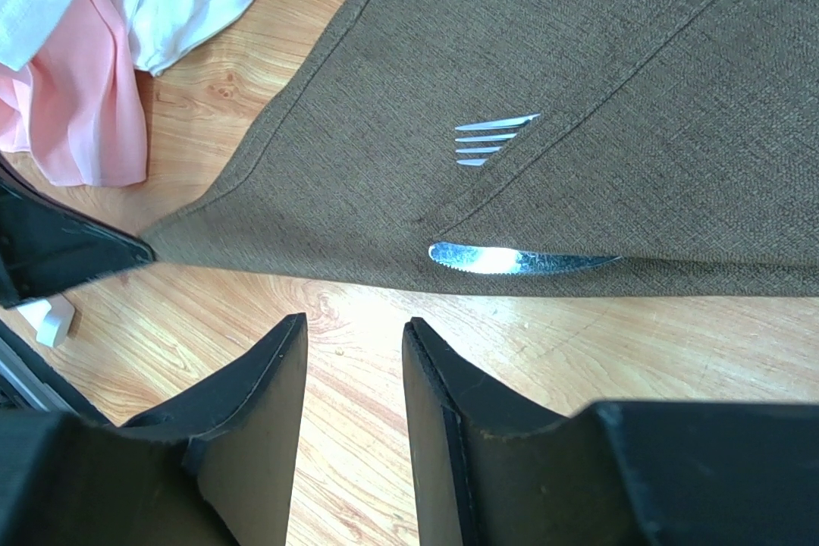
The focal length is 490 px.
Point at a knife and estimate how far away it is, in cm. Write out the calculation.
Position in the image: (519, 260)
Edge pixels: (429, 255), (594, 268)
Size in the image = √((594 - 429)² + (268 - 255)²) = 166 px
True size ≈ 7.5 cm
Depth = focal length × true size / size in the image = 490 × 7.5 / 166 = 22.1 cm
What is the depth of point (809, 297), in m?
0.168
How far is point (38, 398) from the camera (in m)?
0.461
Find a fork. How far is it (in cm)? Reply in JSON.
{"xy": [489, 139], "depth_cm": 22.8}
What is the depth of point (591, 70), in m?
0.205
